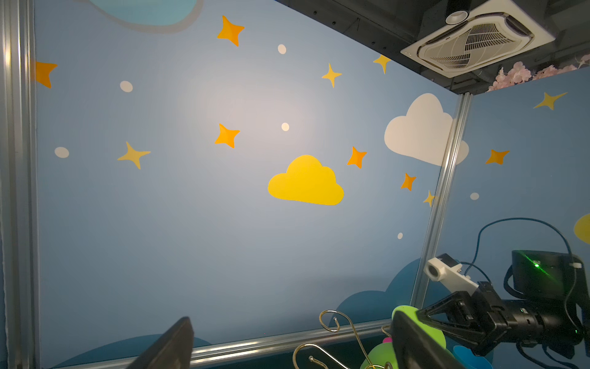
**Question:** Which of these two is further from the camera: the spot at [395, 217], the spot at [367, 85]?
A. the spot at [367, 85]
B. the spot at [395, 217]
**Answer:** B

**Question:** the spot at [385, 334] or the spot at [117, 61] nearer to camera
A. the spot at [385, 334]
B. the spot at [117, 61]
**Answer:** B

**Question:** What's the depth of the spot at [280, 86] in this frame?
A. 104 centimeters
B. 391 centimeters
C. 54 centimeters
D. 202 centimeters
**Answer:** C

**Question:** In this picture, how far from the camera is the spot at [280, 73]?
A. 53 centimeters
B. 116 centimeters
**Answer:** A

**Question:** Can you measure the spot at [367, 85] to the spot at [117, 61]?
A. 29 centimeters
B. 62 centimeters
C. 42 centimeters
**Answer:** B

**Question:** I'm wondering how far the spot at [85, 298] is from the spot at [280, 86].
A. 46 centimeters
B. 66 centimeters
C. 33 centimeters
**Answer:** B

